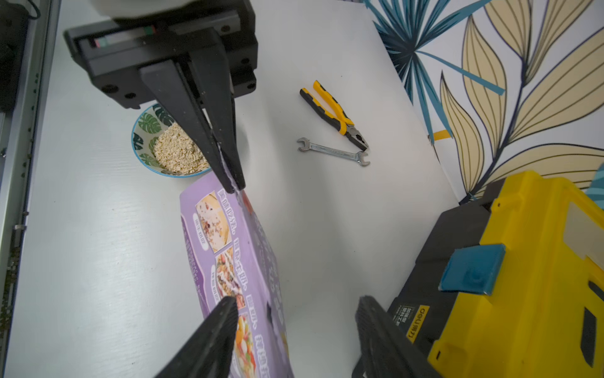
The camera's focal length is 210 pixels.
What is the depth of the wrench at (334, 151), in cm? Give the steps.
True span ≈ 12.5 cm
Opposite edges: (303, 144), (363, 159)
Span in the image = √((363 − 303)² + (159 − 144)²) = 62 px
Distance from the camera = focal length × true span / span in the image = 210 × 12.5 / 62 = 42.3 cm
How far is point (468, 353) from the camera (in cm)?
18.5
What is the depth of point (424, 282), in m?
0.313
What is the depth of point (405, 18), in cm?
52.9
